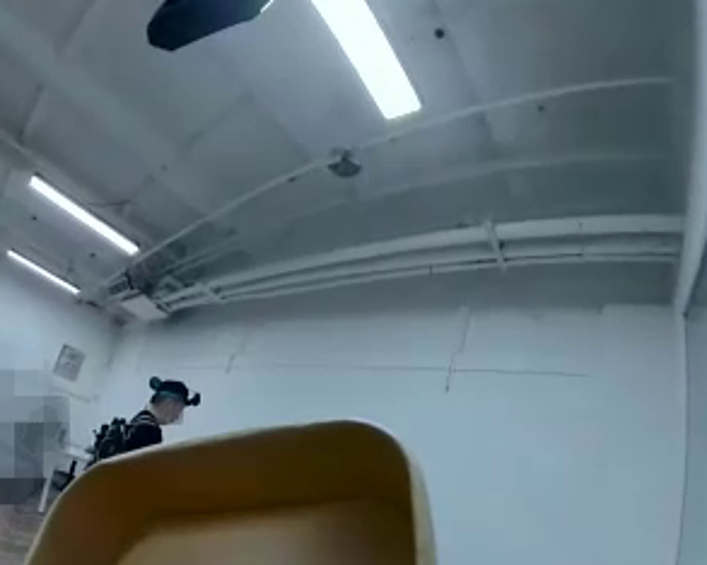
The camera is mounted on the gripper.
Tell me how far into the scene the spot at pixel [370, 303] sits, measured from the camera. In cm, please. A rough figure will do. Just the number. 309
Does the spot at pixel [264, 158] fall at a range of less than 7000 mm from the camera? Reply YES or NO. YES
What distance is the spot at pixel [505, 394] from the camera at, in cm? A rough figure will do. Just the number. 191
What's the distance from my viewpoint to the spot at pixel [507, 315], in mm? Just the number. 2262
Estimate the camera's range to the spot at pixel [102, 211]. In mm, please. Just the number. 4667
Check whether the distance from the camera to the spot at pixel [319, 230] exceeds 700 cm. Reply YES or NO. NO
